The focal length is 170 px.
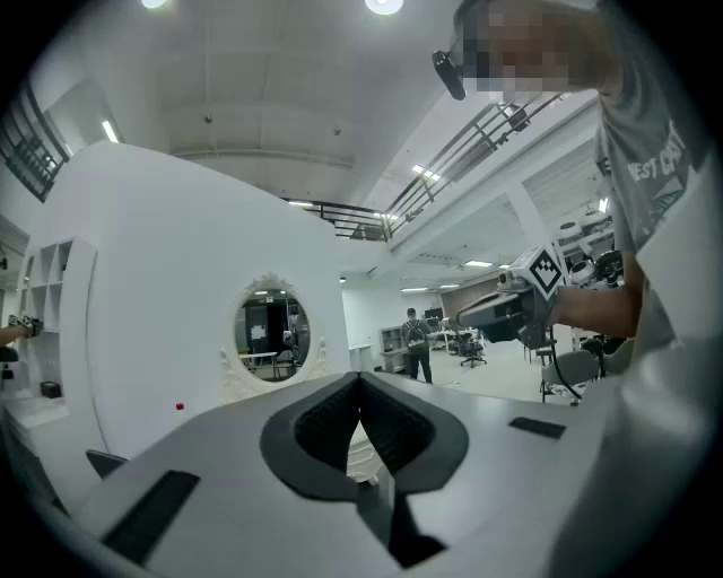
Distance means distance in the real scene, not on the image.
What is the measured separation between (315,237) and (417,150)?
167.96 inches

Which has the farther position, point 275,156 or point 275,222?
point 275,156

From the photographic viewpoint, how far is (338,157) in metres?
4.04

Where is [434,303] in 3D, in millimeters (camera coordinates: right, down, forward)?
(2325, 464, 5089)

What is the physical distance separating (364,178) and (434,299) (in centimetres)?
424.8

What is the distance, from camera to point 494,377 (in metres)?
2.56

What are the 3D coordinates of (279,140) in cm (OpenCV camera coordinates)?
(-206.9, -380.4, 330.4)

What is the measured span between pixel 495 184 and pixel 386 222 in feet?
8.22

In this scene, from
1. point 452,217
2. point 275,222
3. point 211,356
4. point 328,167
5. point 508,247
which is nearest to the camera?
point 211,356

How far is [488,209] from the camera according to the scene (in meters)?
2.07

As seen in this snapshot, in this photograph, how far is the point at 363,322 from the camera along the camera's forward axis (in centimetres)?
400.8

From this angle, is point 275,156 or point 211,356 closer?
point 211,356

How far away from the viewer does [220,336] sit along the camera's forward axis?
0.76 meters

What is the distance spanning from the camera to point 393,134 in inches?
125.82

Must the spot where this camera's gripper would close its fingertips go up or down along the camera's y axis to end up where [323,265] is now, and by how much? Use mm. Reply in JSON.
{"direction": "up", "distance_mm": 209}

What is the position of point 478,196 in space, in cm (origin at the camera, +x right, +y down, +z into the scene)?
(159.0, -123.5, 186.3)

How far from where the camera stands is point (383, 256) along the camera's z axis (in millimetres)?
3462

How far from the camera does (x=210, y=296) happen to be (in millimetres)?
783

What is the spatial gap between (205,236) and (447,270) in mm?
5056

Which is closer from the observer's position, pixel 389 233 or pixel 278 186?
pixel 389 233

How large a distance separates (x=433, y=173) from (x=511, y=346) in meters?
5.12

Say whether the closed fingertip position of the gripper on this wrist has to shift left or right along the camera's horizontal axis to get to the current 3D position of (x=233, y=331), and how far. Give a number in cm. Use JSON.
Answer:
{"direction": "left", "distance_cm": 71.2}

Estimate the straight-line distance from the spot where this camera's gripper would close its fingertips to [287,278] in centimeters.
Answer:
101.4

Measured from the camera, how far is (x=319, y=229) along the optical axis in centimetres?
121.5

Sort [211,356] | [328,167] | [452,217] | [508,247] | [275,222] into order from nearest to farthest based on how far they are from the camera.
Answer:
[211,356] → [275,222] → [452,217] → [508,247] → [328,167]

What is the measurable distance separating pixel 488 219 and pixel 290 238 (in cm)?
305.7

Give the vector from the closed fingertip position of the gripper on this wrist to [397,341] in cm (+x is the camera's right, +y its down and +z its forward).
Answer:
(95.1, 133.8, 417.3)
